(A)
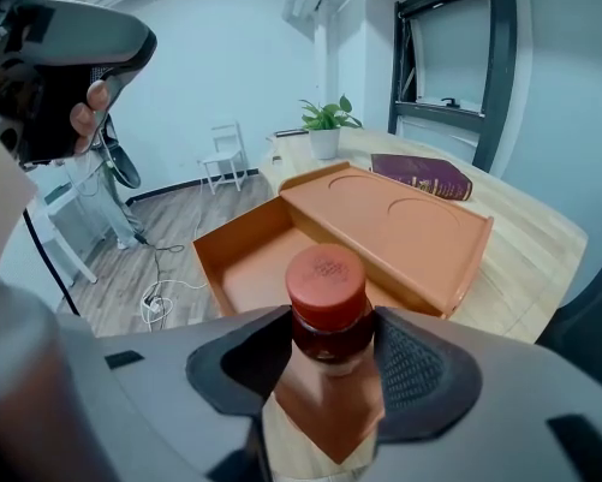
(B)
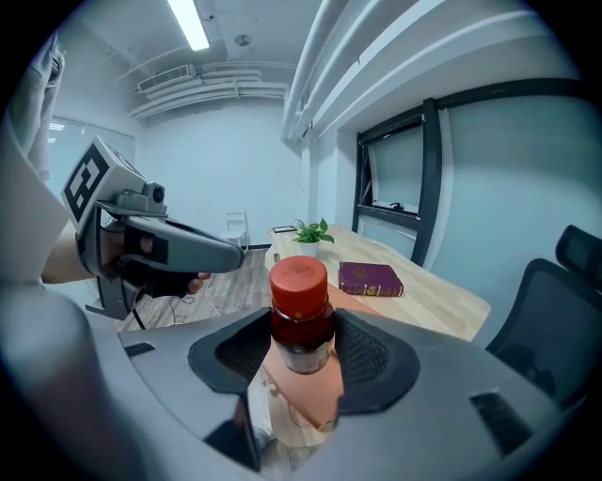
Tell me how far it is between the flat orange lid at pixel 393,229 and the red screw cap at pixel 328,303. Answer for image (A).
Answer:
about 12.5 cm
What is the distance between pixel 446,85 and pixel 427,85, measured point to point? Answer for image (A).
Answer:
about 21.3 cm
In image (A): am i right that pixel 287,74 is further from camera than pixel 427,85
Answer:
yes
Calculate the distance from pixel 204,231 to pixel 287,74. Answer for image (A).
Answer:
about 201.9 cm
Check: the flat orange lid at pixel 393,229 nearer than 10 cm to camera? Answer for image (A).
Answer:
no
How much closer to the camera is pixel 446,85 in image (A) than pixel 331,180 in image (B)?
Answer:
92.1 cm
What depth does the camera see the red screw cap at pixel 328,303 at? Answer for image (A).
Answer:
about 7.7 cm
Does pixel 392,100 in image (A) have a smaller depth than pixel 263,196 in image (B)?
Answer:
yes
